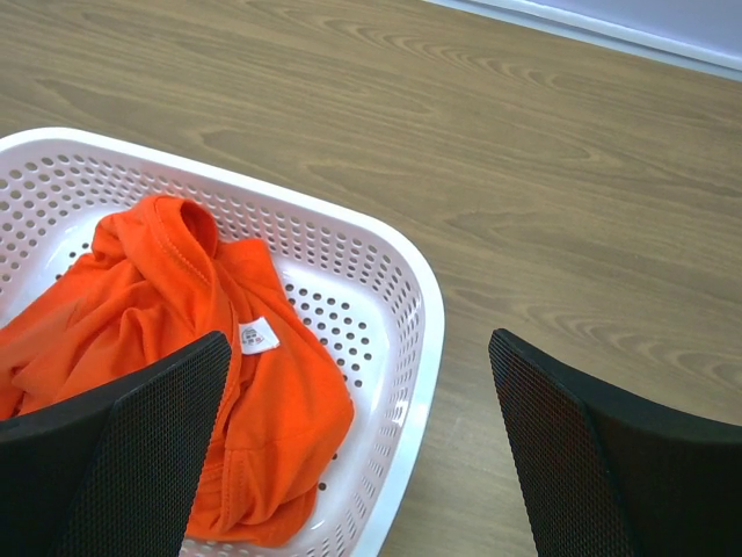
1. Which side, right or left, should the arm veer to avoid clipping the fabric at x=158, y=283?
right
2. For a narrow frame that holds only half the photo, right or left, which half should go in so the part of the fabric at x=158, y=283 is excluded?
right
